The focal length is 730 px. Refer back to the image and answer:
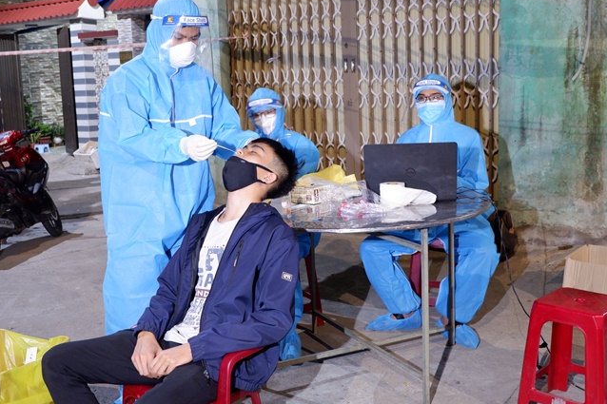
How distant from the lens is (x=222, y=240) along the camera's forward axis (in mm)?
2430

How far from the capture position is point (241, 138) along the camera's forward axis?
9.62ft

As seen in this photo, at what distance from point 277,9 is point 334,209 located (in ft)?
12.3

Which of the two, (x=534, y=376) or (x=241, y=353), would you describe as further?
(x=534, y=376)

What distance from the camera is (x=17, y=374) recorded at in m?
2.24

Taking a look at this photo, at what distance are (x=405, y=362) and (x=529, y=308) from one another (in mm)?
1120

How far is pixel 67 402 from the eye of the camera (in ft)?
7.14

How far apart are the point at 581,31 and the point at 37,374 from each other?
3.88m

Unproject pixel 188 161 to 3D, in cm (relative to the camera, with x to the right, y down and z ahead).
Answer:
(-44, -16, 276)

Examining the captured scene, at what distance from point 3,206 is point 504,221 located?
3603mm

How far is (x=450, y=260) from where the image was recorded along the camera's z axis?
329 cm

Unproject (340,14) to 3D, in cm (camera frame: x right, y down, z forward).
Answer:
(30, -153, 590)

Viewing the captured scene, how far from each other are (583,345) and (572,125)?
73.4 inches

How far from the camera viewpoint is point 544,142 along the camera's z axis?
4853 mm

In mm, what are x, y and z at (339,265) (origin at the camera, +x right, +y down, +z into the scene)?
(242, 432, 4932)

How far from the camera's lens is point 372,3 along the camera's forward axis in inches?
223

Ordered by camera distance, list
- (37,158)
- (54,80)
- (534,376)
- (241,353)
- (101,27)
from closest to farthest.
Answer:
(241,353) < (534,376) < (37,158) < (101,27) < (54,80)

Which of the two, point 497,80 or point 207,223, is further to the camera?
point 497,80

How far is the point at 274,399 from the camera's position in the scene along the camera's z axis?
2948mm

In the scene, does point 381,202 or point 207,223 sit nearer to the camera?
point 207,223

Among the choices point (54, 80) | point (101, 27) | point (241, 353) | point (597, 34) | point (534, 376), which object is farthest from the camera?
point (54, 80)

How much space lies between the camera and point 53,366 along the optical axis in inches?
86.1

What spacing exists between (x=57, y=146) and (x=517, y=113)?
10.9 meters
